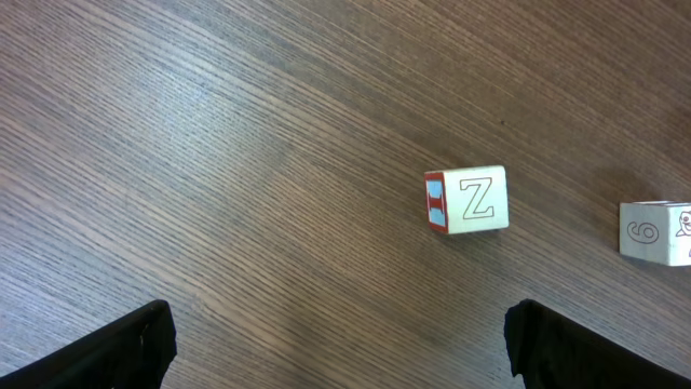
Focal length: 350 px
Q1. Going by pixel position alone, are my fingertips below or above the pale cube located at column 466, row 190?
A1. Below

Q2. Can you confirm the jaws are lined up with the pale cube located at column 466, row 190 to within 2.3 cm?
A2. No

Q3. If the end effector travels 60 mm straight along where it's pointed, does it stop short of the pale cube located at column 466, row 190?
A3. Yes

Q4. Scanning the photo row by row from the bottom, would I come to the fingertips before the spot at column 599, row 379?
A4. No

